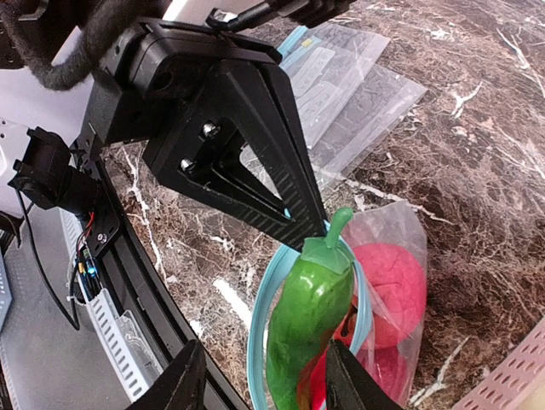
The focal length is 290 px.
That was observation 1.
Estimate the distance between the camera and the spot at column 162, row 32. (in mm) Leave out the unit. 81
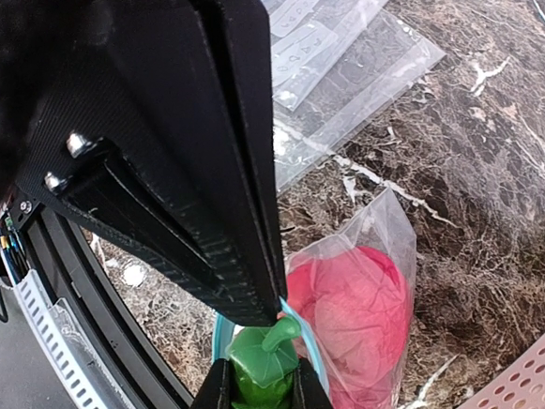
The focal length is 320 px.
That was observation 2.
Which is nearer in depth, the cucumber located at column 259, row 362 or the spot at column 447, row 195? cucumber located at column 259, row 362
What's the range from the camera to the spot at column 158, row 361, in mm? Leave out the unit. 233
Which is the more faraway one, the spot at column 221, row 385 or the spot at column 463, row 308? spot at column 463, row 308
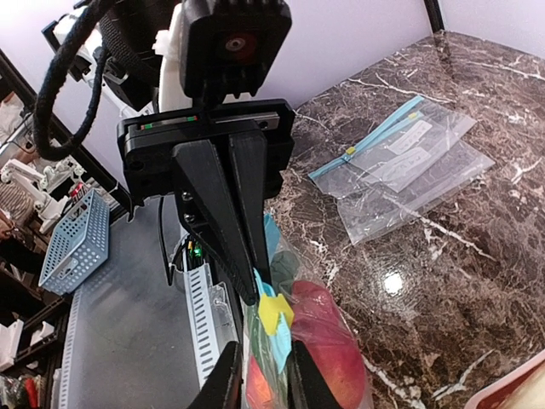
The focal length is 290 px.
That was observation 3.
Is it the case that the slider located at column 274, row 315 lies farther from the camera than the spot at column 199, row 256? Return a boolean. False
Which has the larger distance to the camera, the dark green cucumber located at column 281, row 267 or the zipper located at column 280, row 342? dark green cucumber
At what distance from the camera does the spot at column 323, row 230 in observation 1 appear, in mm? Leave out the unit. 117
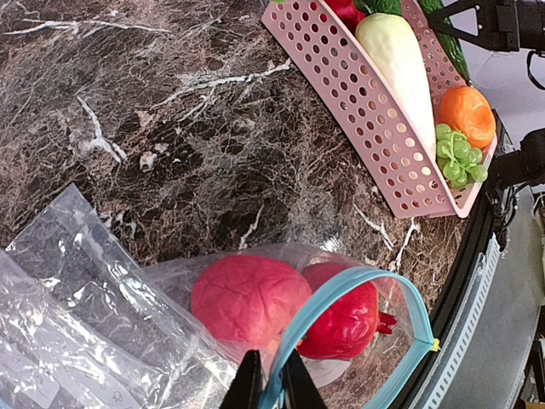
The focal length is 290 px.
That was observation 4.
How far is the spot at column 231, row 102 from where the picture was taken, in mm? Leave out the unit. 245
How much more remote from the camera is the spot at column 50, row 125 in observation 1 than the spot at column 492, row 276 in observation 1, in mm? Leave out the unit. 280
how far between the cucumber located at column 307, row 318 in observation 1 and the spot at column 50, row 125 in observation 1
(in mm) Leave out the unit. 613
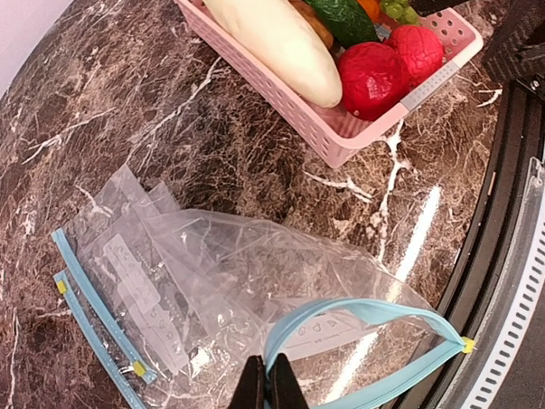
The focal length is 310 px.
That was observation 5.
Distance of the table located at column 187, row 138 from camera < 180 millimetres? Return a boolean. False
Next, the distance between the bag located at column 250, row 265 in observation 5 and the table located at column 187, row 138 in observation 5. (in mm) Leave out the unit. 149
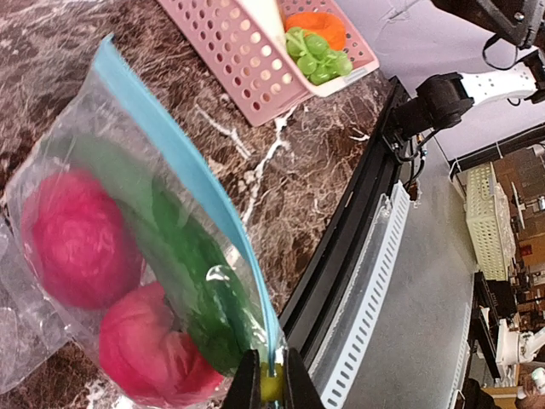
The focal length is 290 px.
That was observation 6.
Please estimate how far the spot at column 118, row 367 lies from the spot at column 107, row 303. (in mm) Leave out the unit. 32
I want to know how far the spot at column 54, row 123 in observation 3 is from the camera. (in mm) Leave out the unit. 542
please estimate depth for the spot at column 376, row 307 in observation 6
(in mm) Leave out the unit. 317
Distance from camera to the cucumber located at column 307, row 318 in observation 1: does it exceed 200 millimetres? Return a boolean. False
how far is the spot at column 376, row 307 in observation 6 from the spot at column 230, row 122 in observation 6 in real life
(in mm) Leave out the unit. 263
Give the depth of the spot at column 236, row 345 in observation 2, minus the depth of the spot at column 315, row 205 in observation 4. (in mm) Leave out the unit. -176
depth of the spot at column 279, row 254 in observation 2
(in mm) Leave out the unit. 77
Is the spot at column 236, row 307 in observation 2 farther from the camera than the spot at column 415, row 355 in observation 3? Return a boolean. False
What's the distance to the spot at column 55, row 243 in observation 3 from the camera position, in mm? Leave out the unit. 724
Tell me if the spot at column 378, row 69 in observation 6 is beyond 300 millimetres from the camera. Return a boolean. True
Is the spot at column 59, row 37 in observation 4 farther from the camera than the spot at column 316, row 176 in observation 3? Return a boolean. False
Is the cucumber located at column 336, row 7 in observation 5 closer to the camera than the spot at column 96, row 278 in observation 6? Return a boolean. False
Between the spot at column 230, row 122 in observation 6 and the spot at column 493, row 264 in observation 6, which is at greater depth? spot at column 493, row 264 in observation 6
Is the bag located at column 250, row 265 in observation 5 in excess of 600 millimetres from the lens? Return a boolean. False
